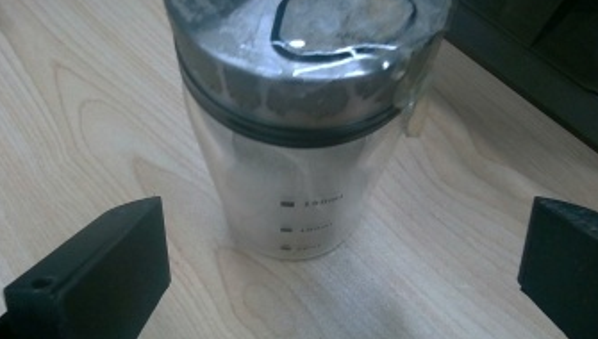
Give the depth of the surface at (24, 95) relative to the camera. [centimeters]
I'd say 19.1 cm.
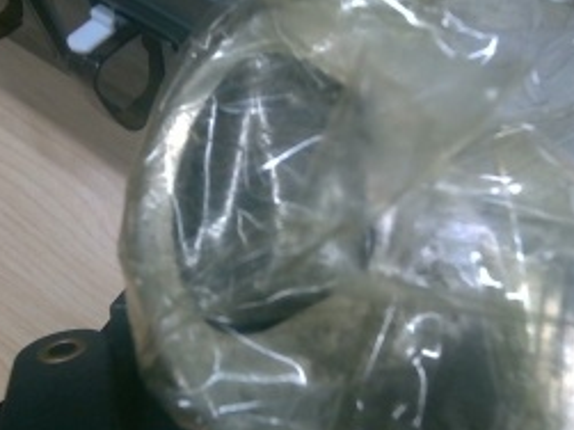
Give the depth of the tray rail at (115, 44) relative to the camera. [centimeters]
I'd say 21.4 cm.
